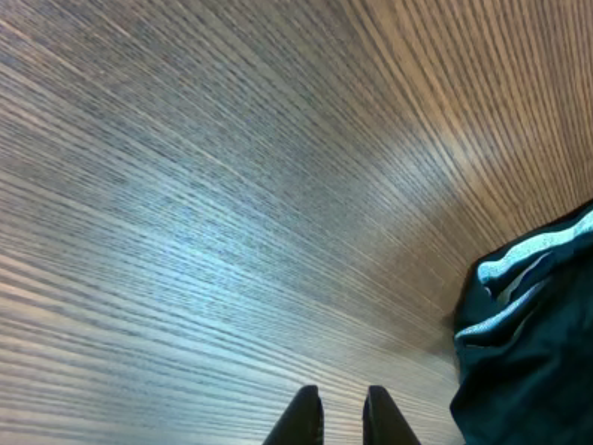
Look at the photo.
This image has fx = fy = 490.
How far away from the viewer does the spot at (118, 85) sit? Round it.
The estimated depth of the spot at (118, 85) from the camera is 12cm.
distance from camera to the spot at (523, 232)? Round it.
In camera coordinates, the spot at (523, 232) has a depth of 25cm.
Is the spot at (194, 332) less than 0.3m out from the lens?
Yes.
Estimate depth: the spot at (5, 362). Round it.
The spot at (5, 362) sits 19cm from the camera.
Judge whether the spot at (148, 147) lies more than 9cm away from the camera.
Yes.
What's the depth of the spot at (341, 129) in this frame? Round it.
The distance between the lens and the spot at (341, 129) is 16cm.
